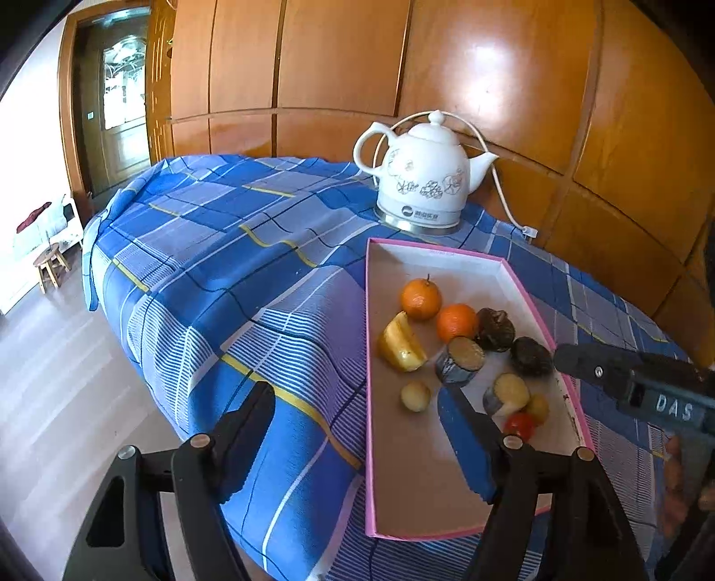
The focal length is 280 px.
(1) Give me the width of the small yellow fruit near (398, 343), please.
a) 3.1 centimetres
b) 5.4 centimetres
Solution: a
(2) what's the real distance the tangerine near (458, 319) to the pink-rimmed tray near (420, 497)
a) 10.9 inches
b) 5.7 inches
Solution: b
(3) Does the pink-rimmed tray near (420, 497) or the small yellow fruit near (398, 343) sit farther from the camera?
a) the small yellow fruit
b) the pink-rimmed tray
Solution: a
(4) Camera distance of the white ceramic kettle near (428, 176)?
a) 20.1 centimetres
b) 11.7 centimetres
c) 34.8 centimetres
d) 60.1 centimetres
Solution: c
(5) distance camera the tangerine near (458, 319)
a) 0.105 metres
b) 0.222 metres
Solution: b
